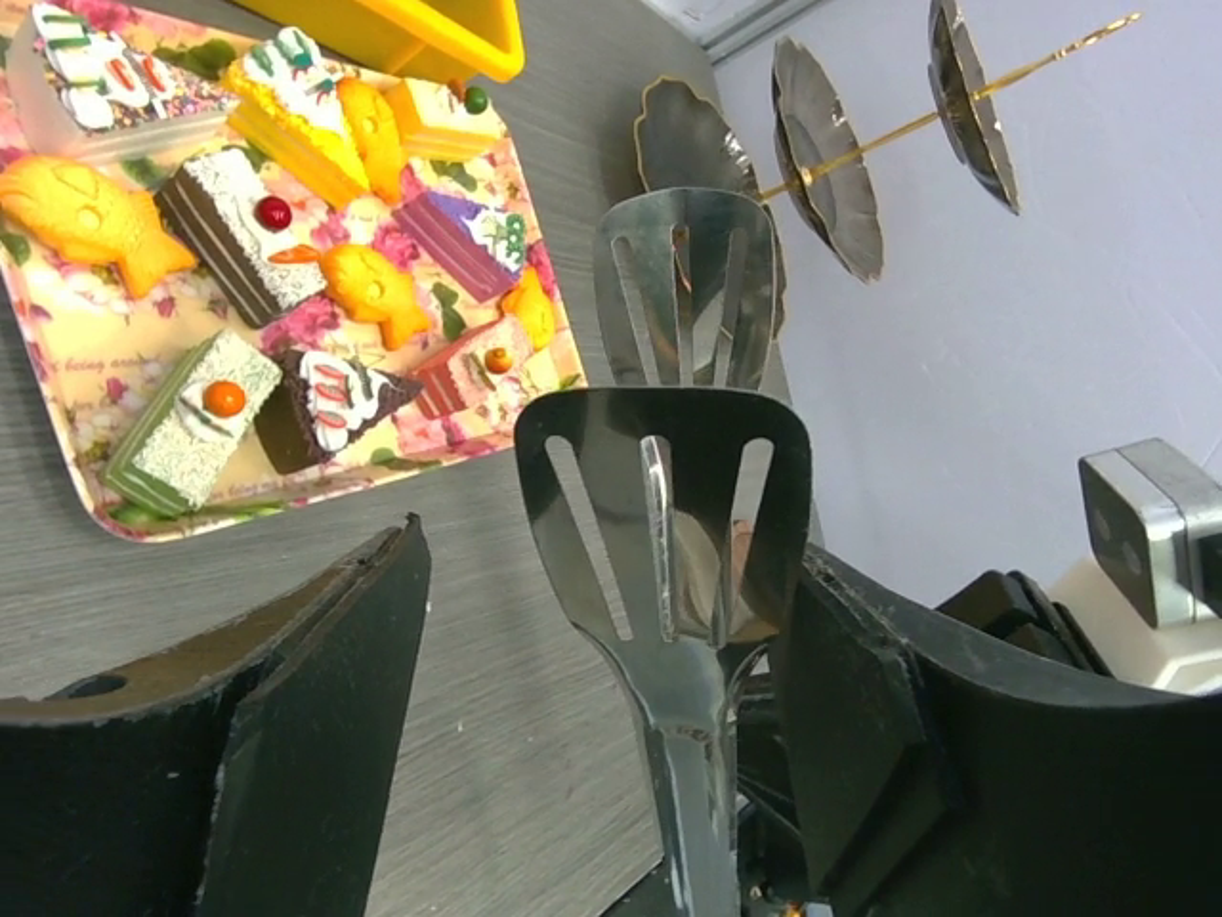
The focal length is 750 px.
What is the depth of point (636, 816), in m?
0.45
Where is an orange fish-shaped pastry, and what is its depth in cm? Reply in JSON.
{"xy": [79, 211], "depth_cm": 26.2}
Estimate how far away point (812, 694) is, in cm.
11.3
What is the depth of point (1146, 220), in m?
0.64
